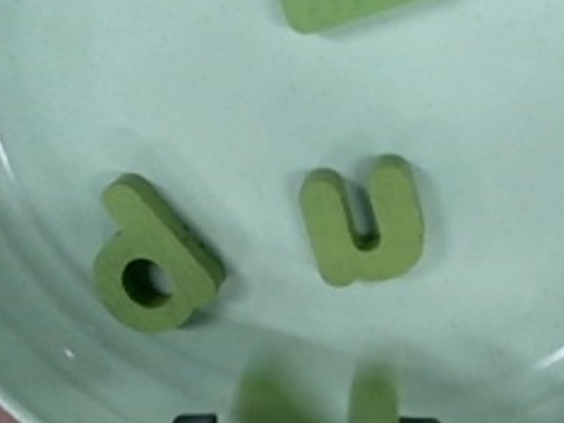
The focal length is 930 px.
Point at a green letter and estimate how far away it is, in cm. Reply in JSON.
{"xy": [154, 272], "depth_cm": 20.4}
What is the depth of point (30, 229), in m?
0.201
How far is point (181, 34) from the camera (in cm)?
19.0
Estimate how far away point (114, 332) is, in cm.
20.4
